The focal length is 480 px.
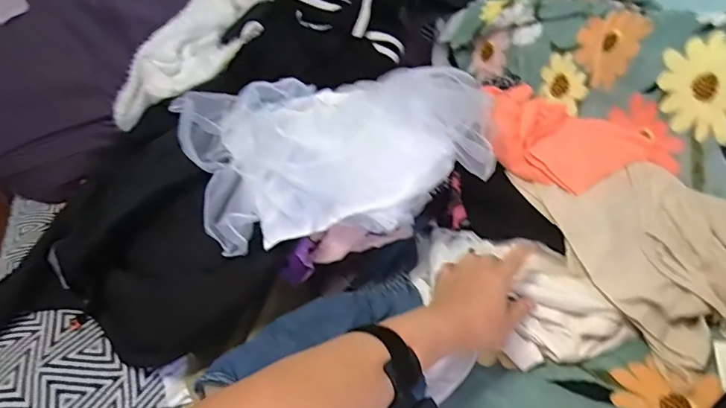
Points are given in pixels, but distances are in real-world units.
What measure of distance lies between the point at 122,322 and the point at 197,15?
1.871 feet

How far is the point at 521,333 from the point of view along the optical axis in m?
0.539

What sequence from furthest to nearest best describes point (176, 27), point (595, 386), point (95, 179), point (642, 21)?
1. point (95, 179)
2. point (176, 27)
3. point (642, 21)
4. point (595, 386)

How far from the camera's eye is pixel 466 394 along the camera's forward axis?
0.513 m

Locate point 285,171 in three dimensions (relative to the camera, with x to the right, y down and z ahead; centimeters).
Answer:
(-9.5, -3.9, 58.6)

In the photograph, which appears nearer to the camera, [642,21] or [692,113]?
[692,113]

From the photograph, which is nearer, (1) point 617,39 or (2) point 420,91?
(2) point 420,91

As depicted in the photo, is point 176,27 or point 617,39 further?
point 176,27

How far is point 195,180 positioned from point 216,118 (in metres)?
0.100

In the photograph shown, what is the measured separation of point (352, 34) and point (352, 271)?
0.380 metres

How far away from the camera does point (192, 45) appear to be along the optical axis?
0.903m

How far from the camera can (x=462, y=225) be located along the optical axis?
70.0 centimetres

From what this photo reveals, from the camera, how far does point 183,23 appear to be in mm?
861

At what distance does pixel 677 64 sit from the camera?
24.33 inches

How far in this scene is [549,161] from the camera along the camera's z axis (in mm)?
633

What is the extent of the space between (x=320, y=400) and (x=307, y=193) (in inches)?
11.64

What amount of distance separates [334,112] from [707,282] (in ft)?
1.603

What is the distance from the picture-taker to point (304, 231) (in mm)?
585

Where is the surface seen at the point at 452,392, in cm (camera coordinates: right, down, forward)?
(9.6, 20.2, 51.7)

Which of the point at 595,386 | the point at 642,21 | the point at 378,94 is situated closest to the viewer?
the point at 595,386

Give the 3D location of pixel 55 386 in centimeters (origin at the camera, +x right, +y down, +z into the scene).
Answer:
(-40.5, 24.0, 63.6)

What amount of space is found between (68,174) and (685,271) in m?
1.176

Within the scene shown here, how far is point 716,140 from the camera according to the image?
587 millimetres
